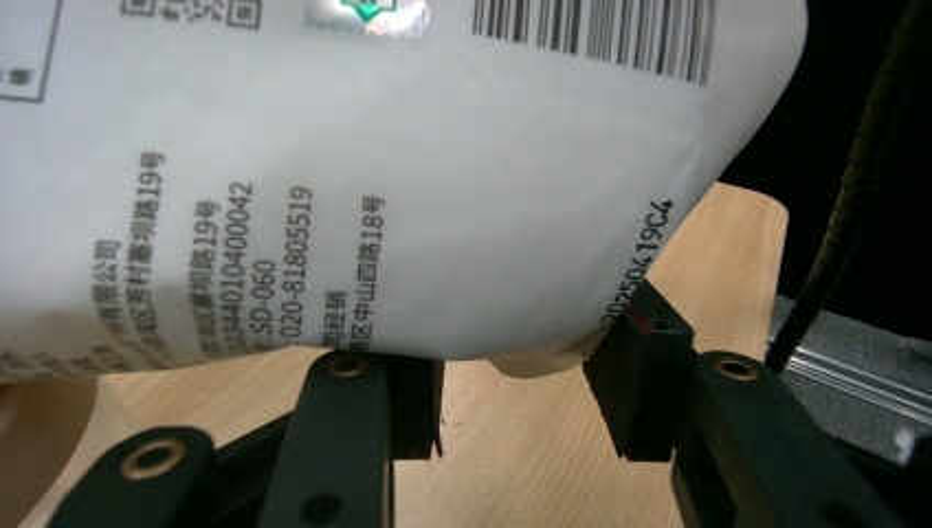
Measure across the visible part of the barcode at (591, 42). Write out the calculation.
Physical size ~ 2.3 cm
Edges: (517, 42), (711, 42)
Apparent size = 711 - 517 = 194 px
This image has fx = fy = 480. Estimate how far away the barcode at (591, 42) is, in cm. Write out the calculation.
Depth = focal length * physical size / apparent size = 480 * 2.3 / 194 = 5.7 cm
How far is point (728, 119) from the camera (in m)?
0.059
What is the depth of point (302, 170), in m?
0.056
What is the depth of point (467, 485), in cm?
16.3
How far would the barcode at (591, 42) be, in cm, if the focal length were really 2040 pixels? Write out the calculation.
Depth = focal length * physical size / apparent size = 2040 * 2.3 / 194 = 24.2 cm
